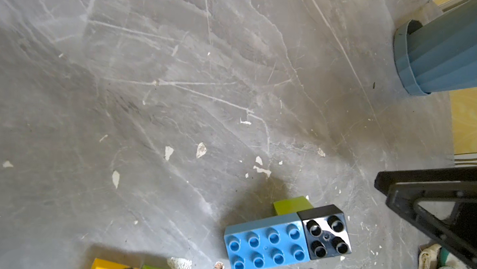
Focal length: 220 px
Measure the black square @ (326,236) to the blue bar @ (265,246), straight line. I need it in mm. ~48 mm
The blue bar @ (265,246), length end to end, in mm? ~61 mm
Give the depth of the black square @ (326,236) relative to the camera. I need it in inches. ~7.0 in
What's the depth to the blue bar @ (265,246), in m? ~0.179 m
